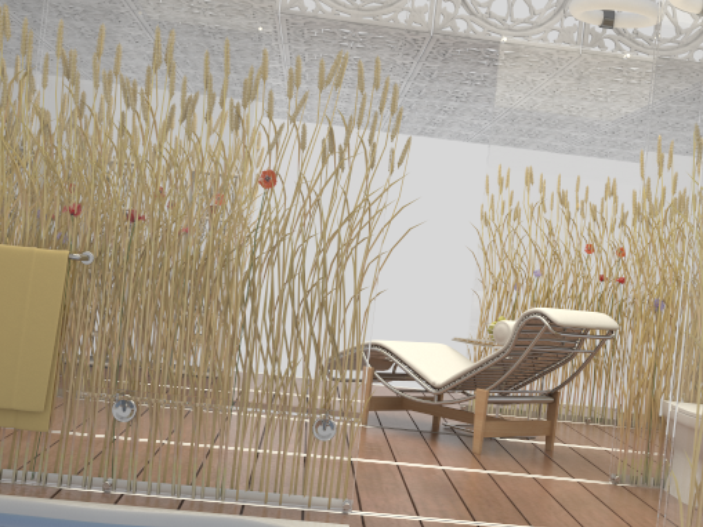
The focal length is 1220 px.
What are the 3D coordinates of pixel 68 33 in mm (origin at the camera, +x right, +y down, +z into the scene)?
(-1032, -843, 4563)

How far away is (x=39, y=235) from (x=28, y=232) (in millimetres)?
41

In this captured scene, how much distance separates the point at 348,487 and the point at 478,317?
390cm

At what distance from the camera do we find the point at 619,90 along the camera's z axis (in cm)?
840

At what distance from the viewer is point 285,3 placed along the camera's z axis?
4.59 m

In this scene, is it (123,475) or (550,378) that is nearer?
(123,475)

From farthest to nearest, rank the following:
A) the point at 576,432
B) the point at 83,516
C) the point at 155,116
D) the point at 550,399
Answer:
the point at 576,432, the point at 550,399, the point at 155,116, the point at 83,516

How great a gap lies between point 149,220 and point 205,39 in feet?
2.30

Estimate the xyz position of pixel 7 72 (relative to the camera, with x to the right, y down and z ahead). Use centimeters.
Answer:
(-125, -70, 455)

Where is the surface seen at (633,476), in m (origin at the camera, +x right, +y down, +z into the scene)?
(1.37, 1.04, 5.90)

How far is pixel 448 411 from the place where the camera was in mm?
7071

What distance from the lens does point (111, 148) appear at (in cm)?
457

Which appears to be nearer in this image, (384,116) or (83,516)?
(83,516)

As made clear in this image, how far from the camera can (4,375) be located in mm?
4478

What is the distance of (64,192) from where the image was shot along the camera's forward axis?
4.56 m

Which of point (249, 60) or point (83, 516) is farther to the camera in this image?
point (249, 60)

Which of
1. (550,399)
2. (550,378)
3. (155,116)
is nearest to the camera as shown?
(155,116)

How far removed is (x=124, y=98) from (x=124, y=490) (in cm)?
144

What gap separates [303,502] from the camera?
460 centimetres

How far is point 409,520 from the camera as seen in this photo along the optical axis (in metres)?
4.59

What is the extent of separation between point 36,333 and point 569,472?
2892 millimetres

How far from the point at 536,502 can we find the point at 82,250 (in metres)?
2.17

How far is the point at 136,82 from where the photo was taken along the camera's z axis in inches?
180
